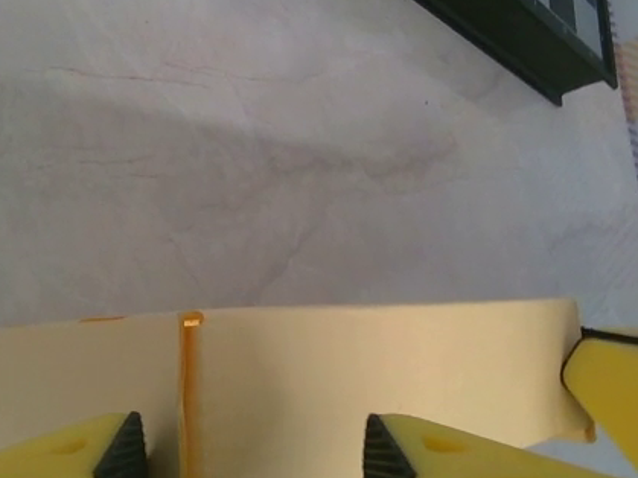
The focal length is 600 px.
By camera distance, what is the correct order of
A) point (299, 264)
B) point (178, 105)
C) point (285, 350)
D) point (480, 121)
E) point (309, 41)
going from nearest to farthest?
point (285, 350)
point (178, 105)
point (299, 264)
point (309, 41)
point (480, 121)

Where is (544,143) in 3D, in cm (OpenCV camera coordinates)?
(16.3, -7.0, 45.5)

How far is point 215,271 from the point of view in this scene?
221mm

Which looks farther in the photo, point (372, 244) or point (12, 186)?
point (372, 244)

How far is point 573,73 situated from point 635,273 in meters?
0.20

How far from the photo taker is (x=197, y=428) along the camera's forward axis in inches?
3.57

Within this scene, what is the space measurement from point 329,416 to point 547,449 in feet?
1.03

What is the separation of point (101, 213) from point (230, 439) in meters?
0.12

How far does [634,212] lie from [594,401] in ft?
1.48

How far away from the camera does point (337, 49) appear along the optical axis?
0.972 feet

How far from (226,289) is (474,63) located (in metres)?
0.26

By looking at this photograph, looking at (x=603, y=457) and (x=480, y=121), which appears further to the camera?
(x=603, y=457)

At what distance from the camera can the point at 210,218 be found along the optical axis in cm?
22.3

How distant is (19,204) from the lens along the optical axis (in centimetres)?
17.1

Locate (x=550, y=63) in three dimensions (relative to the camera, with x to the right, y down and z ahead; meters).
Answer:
(0.159, -0.122, 0.430)

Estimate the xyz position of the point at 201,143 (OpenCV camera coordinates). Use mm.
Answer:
(-45, -37, 225)

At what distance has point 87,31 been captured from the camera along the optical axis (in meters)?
0.20

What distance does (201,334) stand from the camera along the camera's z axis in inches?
3.69

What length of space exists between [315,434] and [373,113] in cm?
22.5

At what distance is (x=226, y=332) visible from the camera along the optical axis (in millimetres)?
97

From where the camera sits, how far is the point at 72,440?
0.252 ft

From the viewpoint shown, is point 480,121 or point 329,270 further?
point 480,121

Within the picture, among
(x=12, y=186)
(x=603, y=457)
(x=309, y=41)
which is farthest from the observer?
(x=603, y=457)
